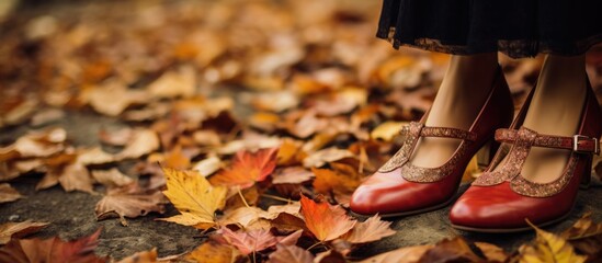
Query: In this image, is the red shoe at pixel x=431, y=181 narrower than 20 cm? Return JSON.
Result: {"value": true}
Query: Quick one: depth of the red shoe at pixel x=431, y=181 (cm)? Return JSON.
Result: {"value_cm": 73.7}
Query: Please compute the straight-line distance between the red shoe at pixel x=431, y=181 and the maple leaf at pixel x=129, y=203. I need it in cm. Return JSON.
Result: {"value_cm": 33.2}
